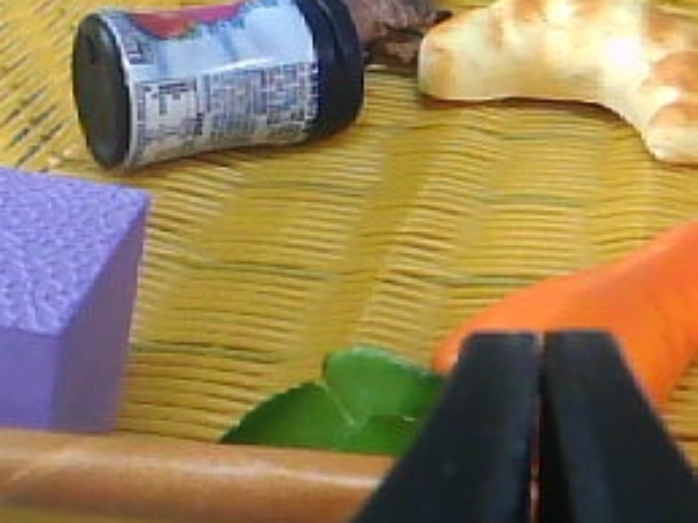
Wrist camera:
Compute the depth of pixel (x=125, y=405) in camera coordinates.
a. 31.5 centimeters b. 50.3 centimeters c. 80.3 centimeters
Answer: a
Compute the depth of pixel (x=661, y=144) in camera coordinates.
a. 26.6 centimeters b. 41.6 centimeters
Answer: b
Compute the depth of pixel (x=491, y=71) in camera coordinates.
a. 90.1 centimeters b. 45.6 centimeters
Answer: b
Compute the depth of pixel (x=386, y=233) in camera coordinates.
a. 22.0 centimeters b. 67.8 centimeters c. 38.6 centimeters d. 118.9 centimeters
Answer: c
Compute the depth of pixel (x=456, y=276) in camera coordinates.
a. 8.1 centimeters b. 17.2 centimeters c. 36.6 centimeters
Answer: c
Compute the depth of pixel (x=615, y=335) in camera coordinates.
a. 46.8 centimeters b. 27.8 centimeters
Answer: b
